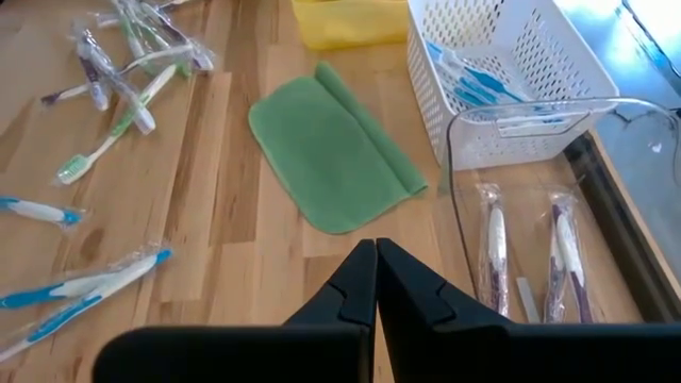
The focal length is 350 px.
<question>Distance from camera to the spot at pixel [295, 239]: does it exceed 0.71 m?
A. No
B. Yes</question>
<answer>A.</answer>
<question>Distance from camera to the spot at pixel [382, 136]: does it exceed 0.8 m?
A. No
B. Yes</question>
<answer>A.</answer>
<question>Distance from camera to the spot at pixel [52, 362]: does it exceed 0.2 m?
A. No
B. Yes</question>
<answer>B.</answer>
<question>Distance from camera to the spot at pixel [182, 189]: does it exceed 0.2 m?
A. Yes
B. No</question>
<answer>A.</answer>
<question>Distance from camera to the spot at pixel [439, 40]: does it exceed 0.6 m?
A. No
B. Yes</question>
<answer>A.</answer>
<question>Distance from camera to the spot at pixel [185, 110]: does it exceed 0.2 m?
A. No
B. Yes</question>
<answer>B.</answer>
